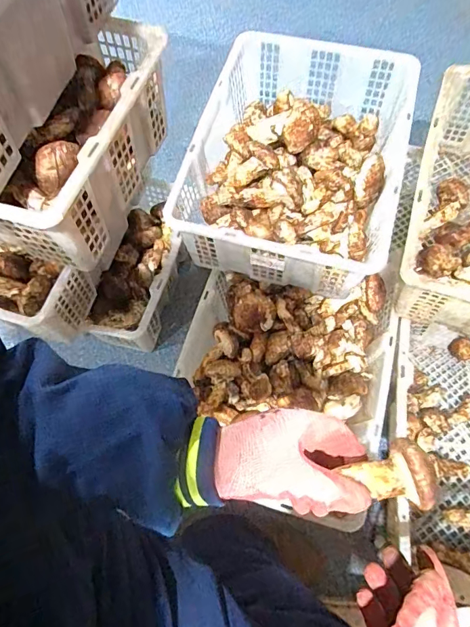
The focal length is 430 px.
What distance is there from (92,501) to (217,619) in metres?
0.189

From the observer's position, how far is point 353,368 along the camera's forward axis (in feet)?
2.549

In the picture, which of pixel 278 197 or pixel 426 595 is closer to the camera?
pixel 426 595

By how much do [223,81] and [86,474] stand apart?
74.3 cm

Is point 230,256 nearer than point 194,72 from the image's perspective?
Yes

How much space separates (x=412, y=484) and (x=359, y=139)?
74.6 centimetres

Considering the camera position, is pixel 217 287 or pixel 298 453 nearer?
pixel 298 453

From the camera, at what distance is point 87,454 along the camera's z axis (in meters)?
0.282

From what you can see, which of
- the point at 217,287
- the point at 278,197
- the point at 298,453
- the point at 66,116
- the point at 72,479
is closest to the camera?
the point at 72,479

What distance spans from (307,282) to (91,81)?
1.493ft

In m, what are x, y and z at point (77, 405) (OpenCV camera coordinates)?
(-0.106, 0.062, 0.290)

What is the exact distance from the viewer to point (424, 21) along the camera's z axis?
1.361 meters

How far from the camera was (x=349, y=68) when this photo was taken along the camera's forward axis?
0.842 metres

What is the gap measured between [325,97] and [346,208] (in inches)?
12.19

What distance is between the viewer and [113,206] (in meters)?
0.631

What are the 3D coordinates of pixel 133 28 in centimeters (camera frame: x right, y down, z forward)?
(-14.4, -40.7, 61.3)

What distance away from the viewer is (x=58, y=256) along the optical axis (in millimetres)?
609

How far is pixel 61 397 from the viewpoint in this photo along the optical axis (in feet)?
0.960

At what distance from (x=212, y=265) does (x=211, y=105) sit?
283 mm

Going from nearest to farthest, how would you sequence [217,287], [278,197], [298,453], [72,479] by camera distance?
[72,479] < [298,453] < [278,197] < [217,287]

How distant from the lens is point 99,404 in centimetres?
29.0

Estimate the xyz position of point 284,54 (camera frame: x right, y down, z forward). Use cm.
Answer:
(9.7, -51.0, 84.8)

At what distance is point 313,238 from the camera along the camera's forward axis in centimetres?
73.1
